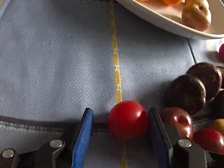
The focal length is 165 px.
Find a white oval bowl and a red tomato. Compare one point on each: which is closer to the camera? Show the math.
White oval bowl: at (216, 30), depth ≈ 22.8 cm
Red tomato: at (127, 119), depth ≈ 11.0 cm
Depths: 11.0 < 22.8
Closer to the camera: red tomato
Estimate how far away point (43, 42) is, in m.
0.154
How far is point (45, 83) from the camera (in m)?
0.134
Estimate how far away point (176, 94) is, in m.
0.143
